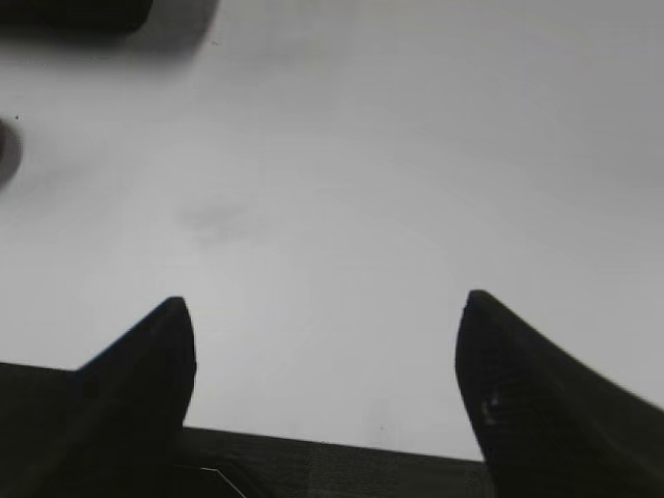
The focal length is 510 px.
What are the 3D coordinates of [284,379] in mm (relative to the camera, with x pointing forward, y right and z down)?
(301, -29, 88)

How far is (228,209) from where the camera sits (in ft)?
1.130

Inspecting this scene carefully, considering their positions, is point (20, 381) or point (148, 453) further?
point (20, 381)

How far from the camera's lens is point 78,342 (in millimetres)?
311

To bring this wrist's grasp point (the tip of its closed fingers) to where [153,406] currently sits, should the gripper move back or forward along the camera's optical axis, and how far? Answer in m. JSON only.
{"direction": "back", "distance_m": 0.028}

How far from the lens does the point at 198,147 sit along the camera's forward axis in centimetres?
36.4

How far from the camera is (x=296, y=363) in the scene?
0.305 metres

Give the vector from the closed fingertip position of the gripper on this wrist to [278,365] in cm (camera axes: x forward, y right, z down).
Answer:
(18.3, -3.2, 5.5)

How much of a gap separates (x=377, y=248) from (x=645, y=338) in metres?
0.171

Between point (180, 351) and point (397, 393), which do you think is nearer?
point (180, 351)

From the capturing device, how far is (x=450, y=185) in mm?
352

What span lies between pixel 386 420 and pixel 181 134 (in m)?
0.239

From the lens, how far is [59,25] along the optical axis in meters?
0.408

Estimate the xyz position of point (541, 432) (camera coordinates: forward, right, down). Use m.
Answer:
(0.083, 0.033, 0.033)

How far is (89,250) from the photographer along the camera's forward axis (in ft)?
1.092

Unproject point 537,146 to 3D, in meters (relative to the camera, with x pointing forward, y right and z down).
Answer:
(0.364, 0.145, -0.059)

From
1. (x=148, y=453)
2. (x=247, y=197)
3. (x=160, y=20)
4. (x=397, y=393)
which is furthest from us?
(x=160, y=20)

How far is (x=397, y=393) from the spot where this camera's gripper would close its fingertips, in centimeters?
19.5

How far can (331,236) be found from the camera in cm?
33.7

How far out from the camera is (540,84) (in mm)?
384

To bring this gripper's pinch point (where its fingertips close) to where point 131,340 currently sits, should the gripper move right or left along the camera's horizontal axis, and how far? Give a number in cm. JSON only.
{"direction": "left", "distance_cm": 3.6}

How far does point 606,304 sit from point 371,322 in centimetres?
14.7

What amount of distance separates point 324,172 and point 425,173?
7.1cm

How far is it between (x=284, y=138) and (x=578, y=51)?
23.7 centimetres

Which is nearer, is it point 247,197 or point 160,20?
point 247,197

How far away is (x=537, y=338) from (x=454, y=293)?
0.753 ft

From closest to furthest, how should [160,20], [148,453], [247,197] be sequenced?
[148,453] → [247,197] → [160,20]
